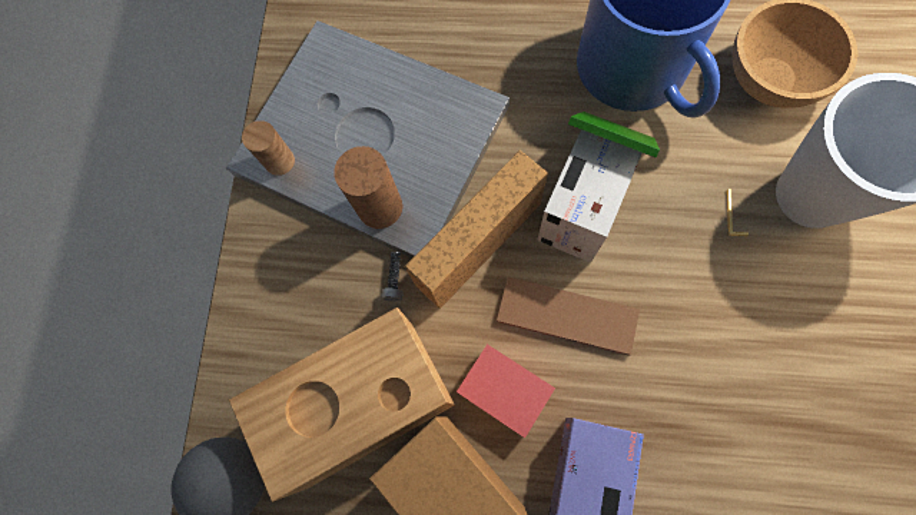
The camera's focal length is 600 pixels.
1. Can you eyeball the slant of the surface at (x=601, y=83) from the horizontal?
About 90 deg.
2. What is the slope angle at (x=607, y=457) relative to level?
About 0 deg.
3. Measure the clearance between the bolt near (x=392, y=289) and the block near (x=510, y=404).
About 70 mm.
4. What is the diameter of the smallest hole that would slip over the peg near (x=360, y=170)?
About 34 mm.
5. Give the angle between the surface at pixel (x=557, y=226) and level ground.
About 90 deg.
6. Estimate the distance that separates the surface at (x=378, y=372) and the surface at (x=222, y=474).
About 116 mm.
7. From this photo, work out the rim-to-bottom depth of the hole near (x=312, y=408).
About 6 mm.
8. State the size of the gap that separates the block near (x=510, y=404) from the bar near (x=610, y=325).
About 20 mm.
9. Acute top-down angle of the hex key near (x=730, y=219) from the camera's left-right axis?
About 86 deg.
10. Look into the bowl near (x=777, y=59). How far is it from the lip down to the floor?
About 39 mm.
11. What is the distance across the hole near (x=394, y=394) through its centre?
About 20 mm.
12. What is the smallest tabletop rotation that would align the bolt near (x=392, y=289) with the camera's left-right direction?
About 86 deg.
